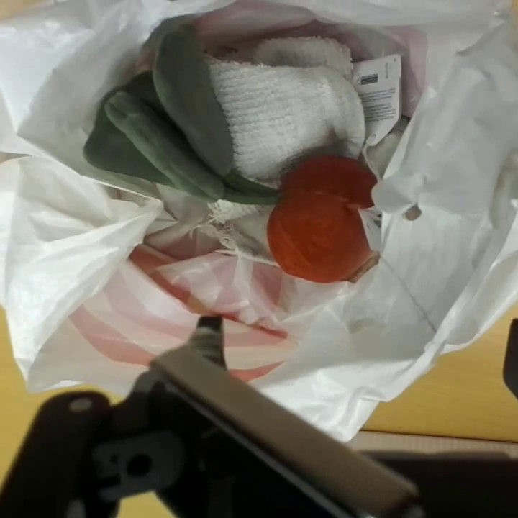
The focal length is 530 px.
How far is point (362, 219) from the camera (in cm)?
29.1
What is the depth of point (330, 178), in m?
0.29
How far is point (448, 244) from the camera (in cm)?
27.1
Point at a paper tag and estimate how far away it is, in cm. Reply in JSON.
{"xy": [378, 73], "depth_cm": 30.3}
